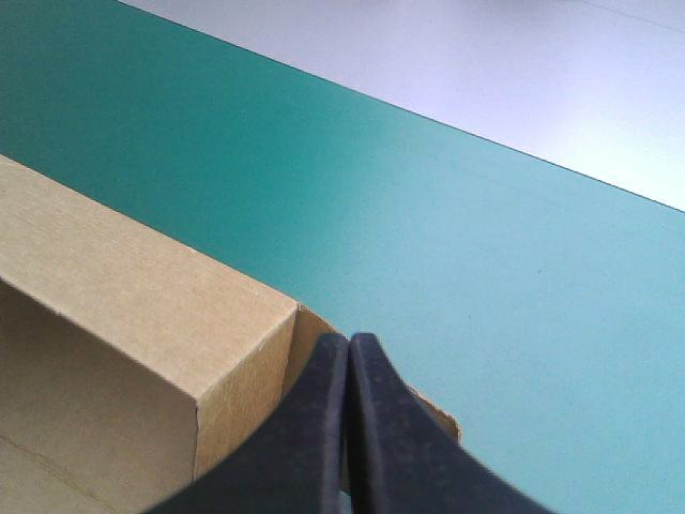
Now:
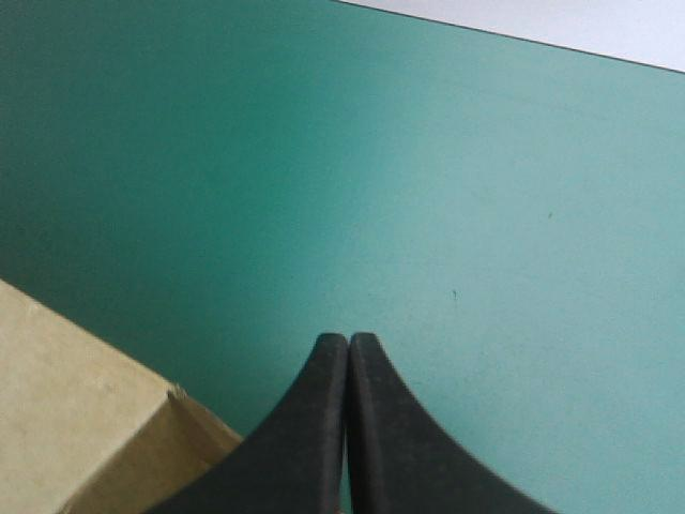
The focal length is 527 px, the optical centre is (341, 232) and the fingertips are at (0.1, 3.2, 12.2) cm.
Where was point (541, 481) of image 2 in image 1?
[525, 473]
